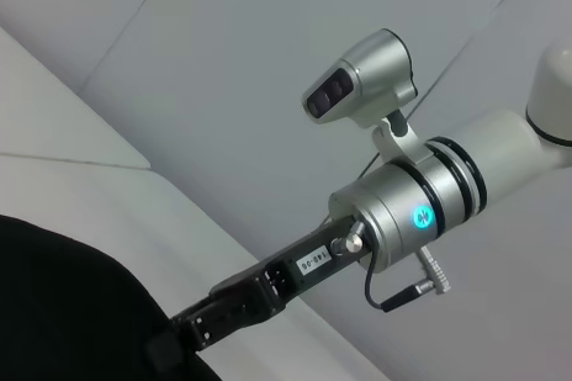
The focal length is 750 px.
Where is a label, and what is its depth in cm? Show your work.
Position in the image: (319, 257)
Opposite edges: (300, 268), (329, 251)
Apparent span = √((329 − 300)² + (268 − 251)²) = 34 px
True span ≈ 2.2 cm
Depth = focal length × true span / apparent span = 750 × 2.2 / 34 = 48.5 cm
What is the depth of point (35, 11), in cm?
106.0
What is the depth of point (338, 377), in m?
0.73
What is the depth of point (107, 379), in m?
0.42
